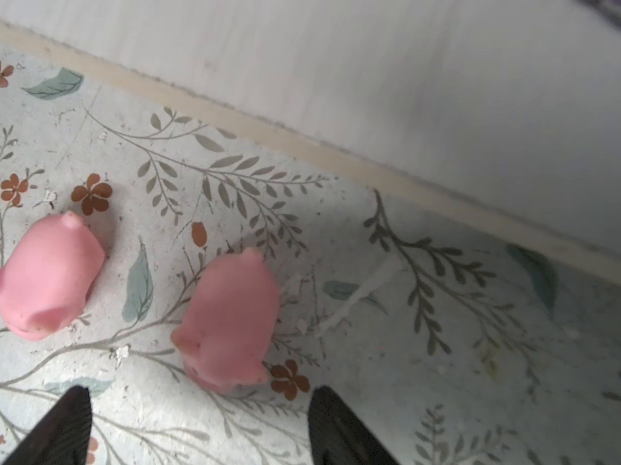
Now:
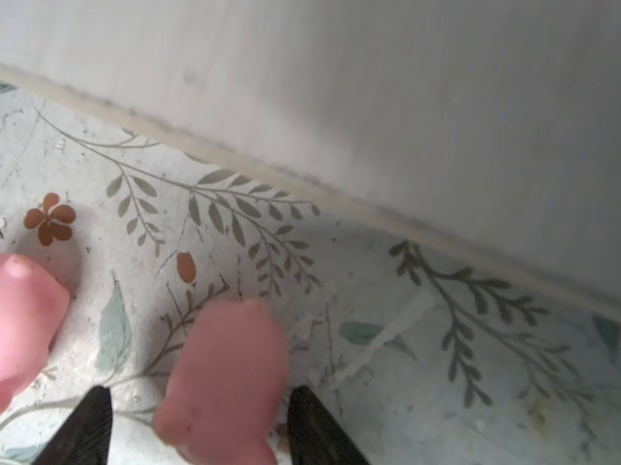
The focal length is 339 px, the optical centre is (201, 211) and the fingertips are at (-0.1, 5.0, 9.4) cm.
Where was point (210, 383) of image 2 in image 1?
[216, 312]
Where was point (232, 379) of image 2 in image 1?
[233, 308]
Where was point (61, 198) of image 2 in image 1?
[101, 177]
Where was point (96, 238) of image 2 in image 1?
[127, 209]
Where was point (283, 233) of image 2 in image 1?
[277, 208]
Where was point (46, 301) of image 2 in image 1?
[91, 249]
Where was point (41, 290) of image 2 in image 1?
[88, 240]
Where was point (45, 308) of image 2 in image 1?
[90, 254]
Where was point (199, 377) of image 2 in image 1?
[207, 307]
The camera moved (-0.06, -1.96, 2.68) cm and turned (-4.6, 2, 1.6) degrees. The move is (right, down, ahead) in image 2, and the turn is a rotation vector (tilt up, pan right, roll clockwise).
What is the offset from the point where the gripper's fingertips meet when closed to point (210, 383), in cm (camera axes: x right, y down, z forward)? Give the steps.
In image 1: (216, 312)
Lens distortion: small
Without the rotation = (216, 312) rotated by (4.6, -2, -1.6) degrees = (206, 283)
Shift in y = 283 - 383 = -100 px
Pixels from centre = 283 - 211 = 72 px
Depth = (focal length · move down - pixels from centre · move ahead) / shift = (339 · (-1.96) - 72 · 2.68) / (-100) = (-664.44 - 192.96) / (-100) = -857.4 / (-100) = 8.6 cm
Right of the camera ≈ 0.2 cm
Down from the camera ≈ 4.1 cm
Offset = (right, down, depth) - fingertips = (0.2, 4.1, 8.6) - (-0.1, 5.0, 9.4) = (0.3, -0.9, -0.8) cm
If I closed now, would that point be between the fingertips? maybe
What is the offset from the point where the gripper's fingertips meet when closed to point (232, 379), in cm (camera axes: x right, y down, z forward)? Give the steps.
In image 1: (233, 308)
Lens distortion: small
Without the rotation = (233, 308) rotated by (4.6, -2, -1.6) degrees = (223, 278)
Shift in y = 278 - 379 = -101 px
Pixels from centre = 278 - 211 = 67 px
Depth = (focal length · move down - pixels from centre · move ahead) / shift = (339 · (-1.96) - 67 · 2.68) / (-101) = (-664.44 - 179.56) / (-101) = -844 / (-101) = 8.4 cm
Right of the camera ≈ 0.8 cm
Down from the camera ≈ 3.9 cm
Offset = (right, down, depth) - fingertips = (0.8, 3.9, 8.4) - (-0.1, 5.0, 9.4) = (0.9, -1.1, -1.0) cm
If I closed now, would that point be between the fingertips? maybe
